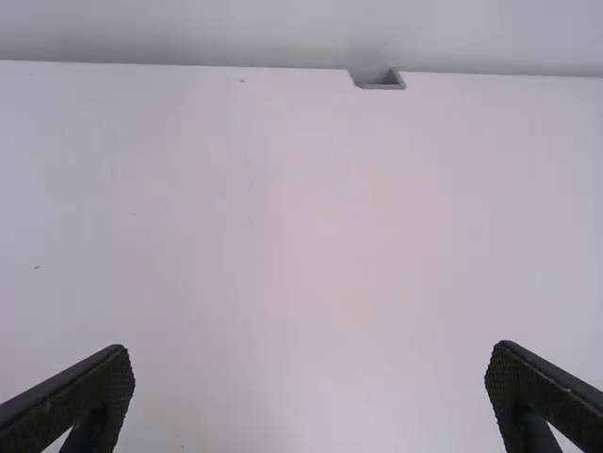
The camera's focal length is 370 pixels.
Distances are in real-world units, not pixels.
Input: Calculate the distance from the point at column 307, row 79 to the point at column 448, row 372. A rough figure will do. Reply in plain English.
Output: approx 12 in
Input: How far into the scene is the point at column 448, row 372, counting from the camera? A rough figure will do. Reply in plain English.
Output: Close to 10 in.
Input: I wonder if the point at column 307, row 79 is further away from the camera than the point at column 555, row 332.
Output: yes
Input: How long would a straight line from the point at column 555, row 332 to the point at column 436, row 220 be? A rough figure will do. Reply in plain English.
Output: Somewhere around 5 in.
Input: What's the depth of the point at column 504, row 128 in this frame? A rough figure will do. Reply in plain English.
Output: Somewhere near 17 in.
